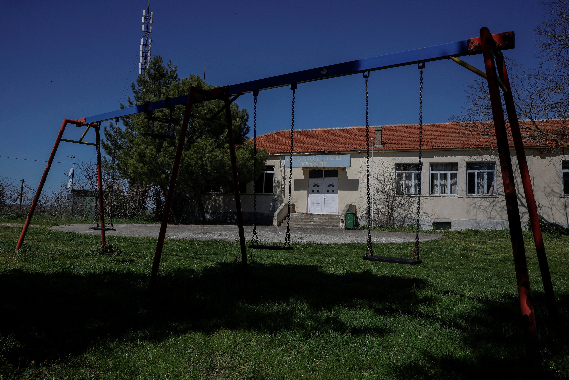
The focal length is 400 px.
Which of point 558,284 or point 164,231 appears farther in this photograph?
point 558,284

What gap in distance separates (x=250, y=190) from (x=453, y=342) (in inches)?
832

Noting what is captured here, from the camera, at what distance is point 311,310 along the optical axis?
4.22 metres

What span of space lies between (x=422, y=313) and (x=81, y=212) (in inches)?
875

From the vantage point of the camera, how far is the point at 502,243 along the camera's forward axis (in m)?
13.2

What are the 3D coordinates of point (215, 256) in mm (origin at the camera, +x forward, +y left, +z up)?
(8330, 1432, -1368)

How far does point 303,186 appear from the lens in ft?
76.0

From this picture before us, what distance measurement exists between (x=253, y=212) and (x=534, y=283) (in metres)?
17.0

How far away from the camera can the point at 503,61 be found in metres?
3.98

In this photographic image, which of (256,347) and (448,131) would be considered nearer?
(256,347)

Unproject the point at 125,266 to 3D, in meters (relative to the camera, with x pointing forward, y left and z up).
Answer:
(6.36, 2.52, -1.21)

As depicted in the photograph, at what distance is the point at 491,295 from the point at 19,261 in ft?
23.0

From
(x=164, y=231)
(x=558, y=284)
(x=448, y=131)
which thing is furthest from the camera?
(x=448, y=131)

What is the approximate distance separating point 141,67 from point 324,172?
60.9 ft

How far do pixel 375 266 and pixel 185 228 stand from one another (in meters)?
11.8

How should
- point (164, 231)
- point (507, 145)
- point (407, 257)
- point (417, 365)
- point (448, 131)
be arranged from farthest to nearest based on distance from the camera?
point (448, 131), point (407, 257), point (164, 231), point (507, 145), point (417, 365)

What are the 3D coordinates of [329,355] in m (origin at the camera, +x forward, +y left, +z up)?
(3.19, -0.35, -1.30)

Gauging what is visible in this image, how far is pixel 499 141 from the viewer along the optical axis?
354 cm

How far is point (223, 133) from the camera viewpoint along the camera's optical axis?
2177 cm

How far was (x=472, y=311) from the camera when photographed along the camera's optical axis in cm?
446

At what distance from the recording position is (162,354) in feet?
10.1

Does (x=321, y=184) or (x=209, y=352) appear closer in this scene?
(x=209, y=352)

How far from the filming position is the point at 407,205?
21.0 metres
